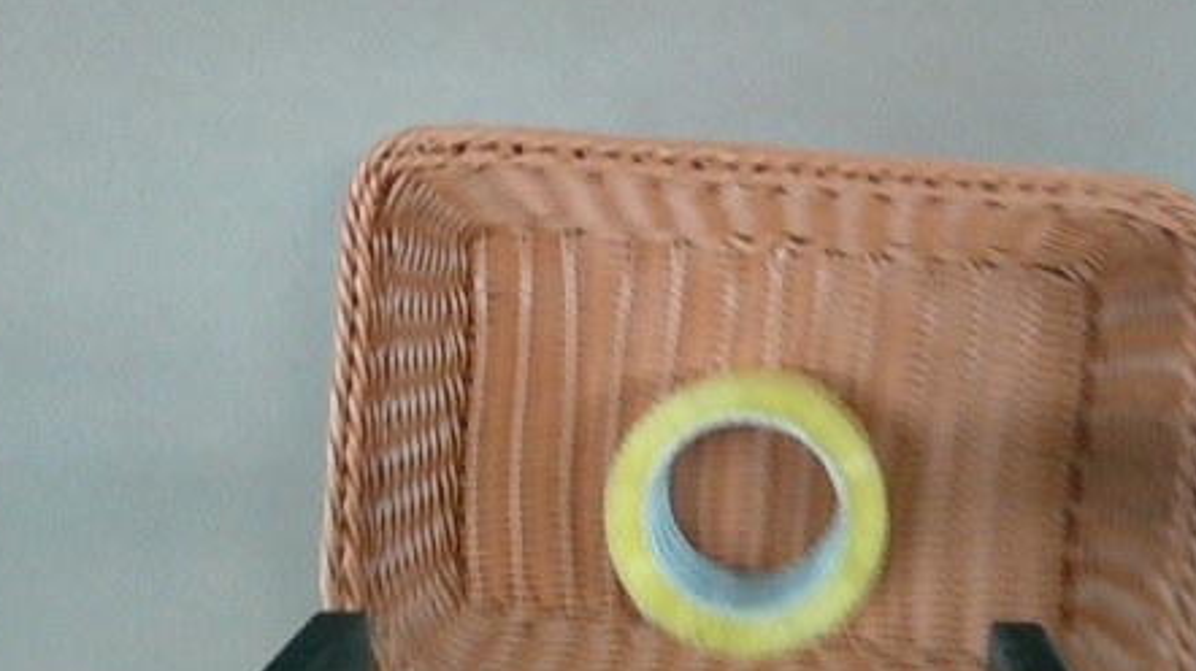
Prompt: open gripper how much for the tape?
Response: 11.2 centimeters

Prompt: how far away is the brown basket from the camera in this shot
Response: 45.3 centimeters

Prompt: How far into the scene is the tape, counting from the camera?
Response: 42.1 centimeters

